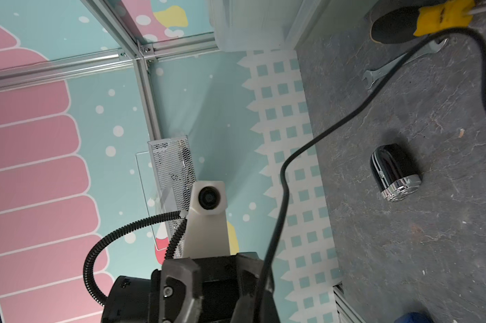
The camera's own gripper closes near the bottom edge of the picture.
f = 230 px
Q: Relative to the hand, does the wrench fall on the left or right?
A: Right.
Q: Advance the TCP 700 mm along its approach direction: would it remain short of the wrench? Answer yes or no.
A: No.
